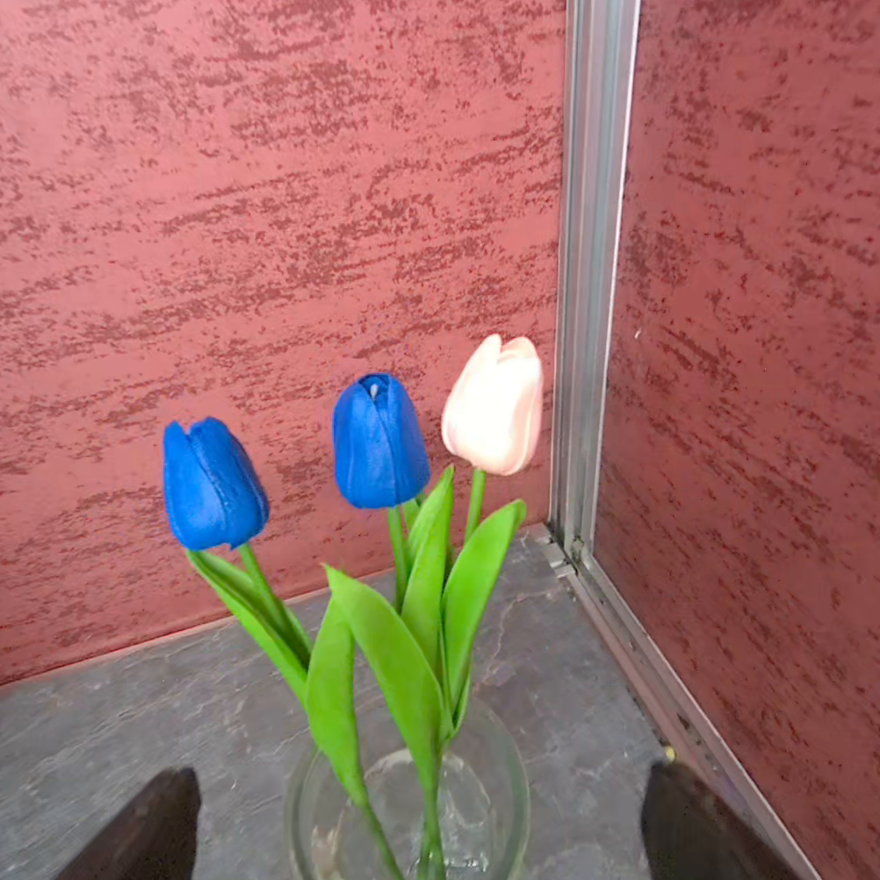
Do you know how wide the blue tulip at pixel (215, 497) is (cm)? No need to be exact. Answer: Approx. 3 centimetres
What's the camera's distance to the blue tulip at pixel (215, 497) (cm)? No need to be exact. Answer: Approx. 20 centimetres
